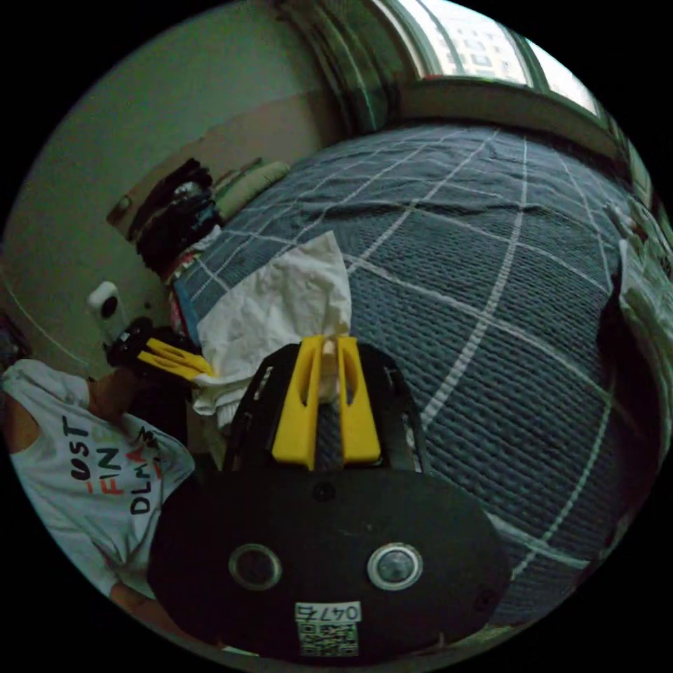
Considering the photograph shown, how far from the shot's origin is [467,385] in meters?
0.186

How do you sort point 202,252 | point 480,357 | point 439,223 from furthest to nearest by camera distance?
point 202,252 → point 439,223 → point 480,357

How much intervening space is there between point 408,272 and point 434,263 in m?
0.046

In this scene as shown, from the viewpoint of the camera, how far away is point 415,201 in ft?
1.200

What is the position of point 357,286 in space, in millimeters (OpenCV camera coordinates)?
(31, -89, 312)

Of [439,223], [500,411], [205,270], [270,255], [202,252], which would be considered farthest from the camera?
[202,252]

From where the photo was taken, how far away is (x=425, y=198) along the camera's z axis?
37.5 centimetres

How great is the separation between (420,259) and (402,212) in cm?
16.4

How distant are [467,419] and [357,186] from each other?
0.678 m

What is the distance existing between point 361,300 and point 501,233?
0.305m

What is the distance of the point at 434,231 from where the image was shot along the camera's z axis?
31.5cm

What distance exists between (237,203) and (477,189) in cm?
117.5

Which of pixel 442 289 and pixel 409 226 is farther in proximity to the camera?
pixel 409 226

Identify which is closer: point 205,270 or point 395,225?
point 395,225

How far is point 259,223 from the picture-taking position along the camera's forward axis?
629 mm

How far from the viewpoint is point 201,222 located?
718 millimetres

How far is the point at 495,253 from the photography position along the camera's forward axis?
24.6 centimetres

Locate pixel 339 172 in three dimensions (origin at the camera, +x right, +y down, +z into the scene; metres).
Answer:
(0.006, -0.714, 0.654)

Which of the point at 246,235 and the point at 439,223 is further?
the point at 246,235

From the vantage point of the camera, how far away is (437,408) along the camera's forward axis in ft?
0.619

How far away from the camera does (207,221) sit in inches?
29.99

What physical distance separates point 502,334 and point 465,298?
0.072 meters

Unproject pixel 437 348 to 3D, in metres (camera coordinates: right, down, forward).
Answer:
(0.119, 0.009, 0.220)
